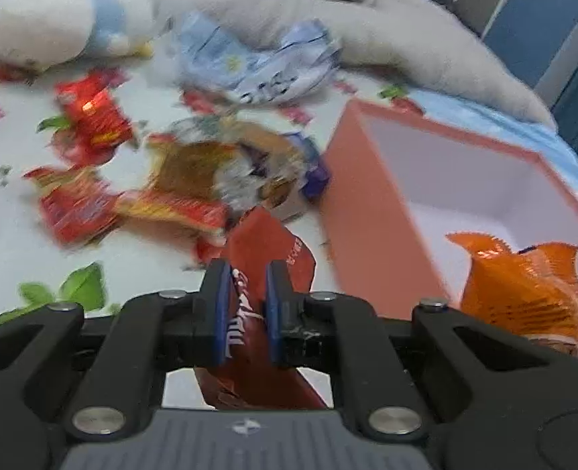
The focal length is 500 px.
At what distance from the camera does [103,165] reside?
464 mm

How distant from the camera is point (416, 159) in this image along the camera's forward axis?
22.76 inches

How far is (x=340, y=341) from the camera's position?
0.296 feet

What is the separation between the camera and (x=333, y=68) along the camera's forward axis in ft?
2.332

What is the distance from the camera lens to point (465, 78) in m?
0.935

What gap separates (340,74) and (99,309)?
2.092ft

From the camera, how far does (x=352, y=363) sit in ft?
0.261

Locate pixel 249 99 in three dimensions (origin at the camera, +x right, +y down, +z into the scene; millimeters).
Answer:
(-51, -175, 632)

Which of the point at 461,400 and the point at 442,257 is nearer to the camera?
the point at 461,400

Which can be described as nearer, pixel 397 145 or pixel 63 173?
pixel 63 173

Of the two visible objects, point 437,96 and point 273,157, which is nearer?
point 273,157

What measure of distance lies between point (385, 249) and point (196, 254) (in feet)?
0.530

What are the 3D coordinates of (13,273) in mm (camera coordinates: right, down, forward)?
(-206, 35, 340)

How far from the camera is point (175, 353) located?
9.9 centimetres

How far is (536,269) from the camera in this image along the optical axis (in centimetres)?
17.6

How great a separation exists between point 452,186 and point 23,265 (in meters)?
0.499

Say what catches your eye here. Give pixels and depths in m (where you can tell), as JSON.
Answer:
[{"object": "plush toy", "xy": [48, 19], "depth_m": 0.459}, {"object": "dark red snack packet", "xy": [266, 254]}]

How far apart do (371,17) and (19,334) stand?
923 mm
